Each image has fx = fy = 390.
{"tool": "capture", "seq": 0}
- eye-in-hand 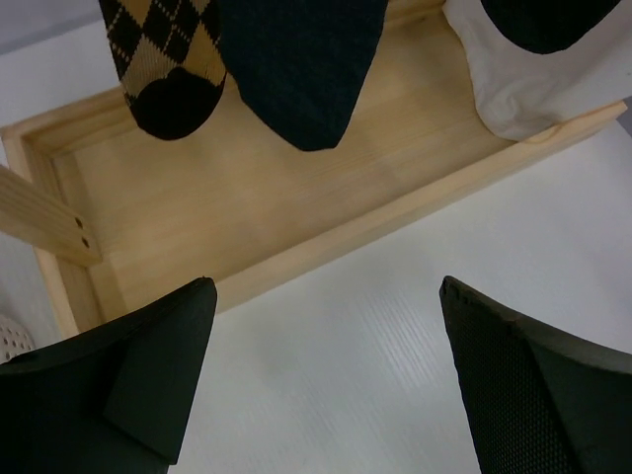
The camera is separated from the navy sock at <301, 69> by 17.6cm.
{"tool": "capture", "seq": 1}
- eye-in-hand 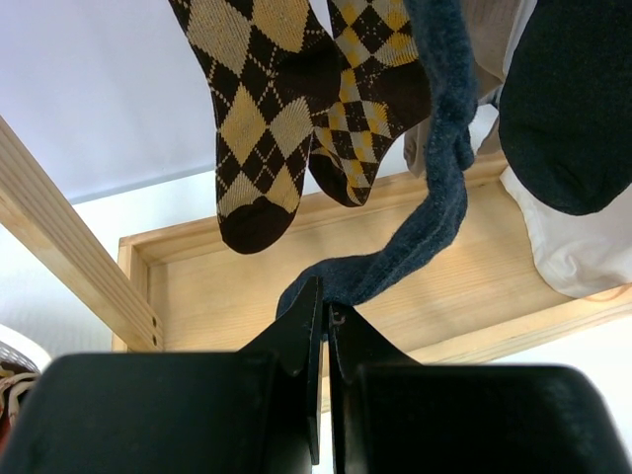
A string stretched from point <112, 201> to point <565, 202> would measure 55.8cm.
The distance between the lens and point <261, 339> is 8.9cm.
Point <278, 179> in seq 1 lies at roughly 30.3cm from the camera.
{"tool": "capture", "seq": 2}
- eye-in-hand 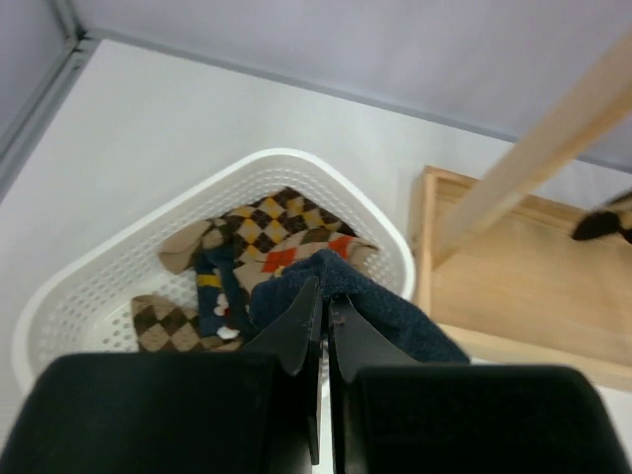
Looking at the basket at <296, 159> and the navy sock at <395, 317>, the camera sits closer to the navy sock.
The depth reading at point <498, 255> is 54.8cm.
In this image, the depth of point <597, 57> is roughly 54.7cm.
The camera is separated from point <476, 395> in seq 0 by 11.3cm.
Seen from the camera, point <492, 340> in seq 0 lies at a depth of 10.2cm.
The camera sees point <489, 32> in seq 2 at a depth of 53.8cm.
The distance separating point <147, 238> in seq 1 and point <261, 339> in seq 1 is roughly 39.7cm.
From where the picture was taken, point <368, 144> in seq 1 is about 30.5cm away.
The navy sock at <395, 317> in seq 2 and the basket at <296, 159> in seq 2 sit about 34.5cm from each other.
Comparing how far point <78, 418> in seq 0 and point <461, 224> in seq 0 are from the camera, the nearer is point <78, 418> in seq 0.
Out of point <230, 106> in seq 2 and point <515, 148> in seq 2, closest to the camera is point <515, 148> in seq 2.
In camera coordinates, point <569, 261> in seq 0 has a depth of 39.1cm.
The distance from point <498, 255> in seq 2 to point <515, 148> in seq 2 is 24.2cm.
